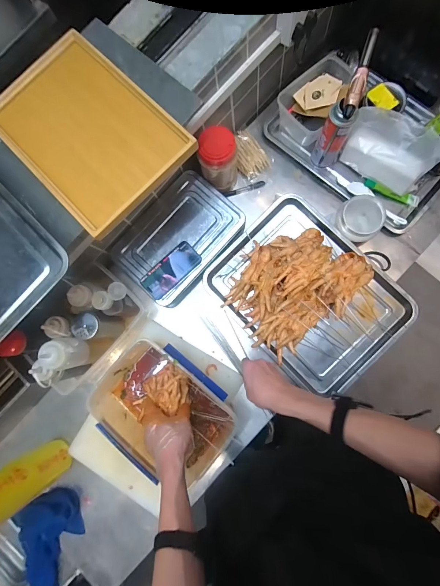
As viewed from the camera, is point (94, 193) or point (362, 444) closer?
point (362, 444)

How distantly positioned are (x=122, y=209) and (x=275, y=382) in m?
0.430

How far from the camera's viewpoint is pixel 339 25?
82.7 centimetres

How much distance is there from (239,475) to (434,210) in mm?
793

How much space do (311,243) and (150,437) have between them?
1.806 feet

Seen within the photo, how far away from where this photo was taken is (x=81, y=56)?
0.565 meters

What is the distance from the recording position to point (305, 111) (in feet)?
2.548

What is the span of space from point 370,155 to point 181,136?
0.476m

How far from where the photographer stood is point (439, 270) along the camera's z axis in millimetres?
1503

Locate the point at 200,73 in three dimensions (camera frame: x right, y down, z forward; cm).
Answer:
(-3.9, -44.8, 58.5)

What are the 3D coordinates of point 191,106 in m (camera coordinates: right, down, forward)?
(-0.055, -0.360, 0.553)

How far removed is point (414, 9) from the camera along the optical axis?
73.2cm

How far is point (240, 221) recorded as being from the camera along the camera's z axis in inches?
28.61

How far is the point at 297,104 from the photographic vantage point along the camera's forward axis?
0.781 m

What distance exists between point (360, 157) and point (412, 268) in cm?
108.8

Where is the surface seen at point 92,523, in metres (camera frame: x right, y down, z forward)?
(-0.320, 0.578, 0.718)

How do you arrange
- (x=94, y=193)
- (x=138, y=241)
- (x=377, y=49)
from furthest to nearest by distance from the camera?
(x=377, y=49) → (x=138, y=241) → (x=94, y=193)

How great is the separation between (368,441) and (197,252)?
521 mm

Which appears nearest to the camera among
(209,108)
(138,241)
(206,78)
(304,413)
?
(304,413)

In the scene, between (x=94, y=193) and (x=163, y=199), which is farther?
(x=163, y=199)

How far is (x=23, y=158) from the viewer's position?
0.549 m

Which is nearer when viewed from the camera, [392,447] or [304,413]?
[392,447]

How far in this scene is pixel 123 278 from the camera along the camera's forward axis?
784mm
